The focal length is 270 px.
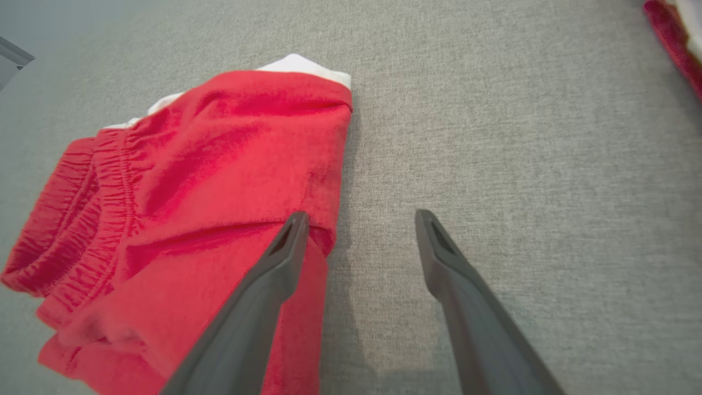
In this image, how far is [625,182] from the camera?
0.102 meters

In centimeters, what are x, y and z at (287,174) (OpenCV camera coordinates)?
(-2.6, -0.9, 10.8)

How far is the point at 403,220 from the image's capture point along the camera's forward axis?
0.120 m

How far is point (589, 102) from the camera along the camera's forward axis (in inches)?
4.48

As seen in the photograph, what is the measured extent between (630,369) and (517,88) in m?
0.119

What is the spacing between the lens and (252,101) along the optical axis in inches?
4.60

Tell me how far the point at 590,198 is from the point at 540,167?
0.071 feet

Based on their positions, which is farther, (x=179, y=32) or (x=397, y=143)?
(x=179, y=32)

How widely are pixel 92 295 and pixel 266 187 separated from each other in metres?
0.100

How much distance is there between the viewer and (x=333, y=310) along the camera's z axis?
11.8 centimetres

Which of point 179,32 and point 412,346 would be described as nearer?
point 412,346

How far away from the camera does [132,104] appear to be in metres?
0.206

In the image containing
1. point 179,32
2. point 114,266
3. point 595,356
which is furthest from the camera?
point 179,32

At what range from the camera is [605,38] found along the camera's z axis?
0.396 ft

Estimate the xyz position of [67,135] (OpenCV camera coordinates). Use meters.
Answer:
(-0.251, -0.055, 0.224)

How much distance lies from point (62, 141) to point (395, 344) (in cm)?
31.5

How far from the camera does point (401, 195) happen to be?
0.403ft

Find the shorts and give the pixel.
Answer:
[192, 208]
